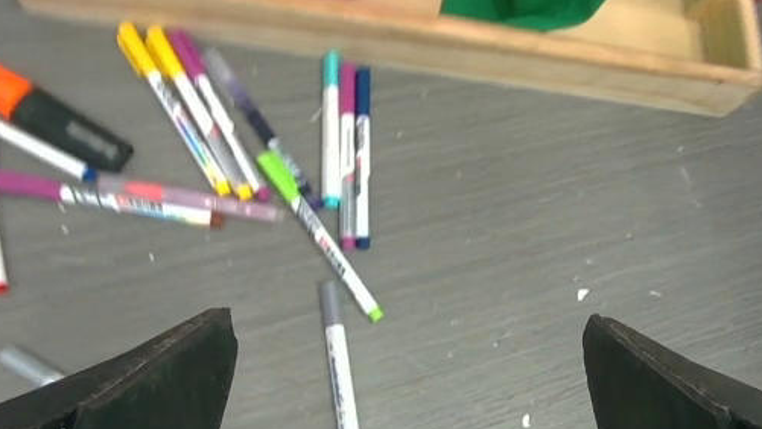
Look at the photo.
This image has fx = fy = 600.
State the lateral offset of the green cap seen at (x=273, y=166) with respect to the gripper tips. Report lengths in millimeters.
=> left by 98 mm
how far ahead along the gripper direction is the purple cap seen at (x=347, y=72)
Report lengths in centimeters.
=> 31 cm
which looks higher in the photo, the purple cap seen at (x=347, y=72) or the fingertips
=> the purple cap seen at (x=347, y=72)
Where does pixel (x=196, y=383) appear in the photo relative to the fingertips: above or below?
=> below
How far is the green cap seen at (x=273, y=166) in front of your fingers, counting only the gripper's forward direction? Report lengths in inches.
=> 9 in
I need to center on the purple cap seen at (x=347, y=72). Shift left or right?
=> left
